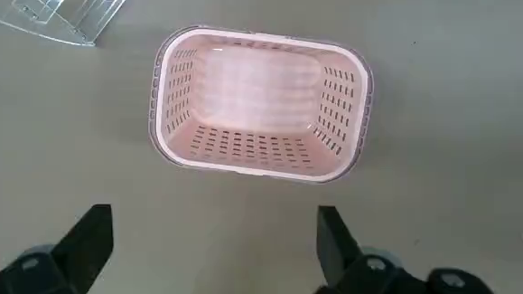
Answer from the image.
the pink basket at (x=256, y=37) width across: 19.9 centimetres.
